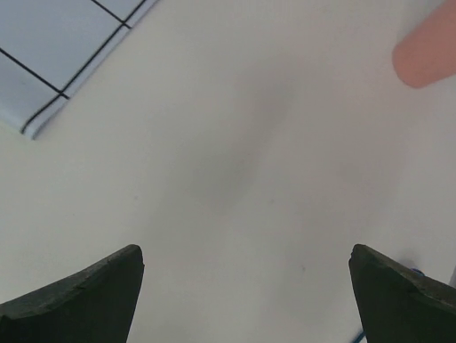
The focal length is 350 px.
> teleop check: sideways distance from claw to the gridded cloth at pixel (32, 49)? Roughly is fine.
Left: 17 cm.
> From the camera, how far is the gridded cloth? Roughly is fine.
Approx. 27 cm.
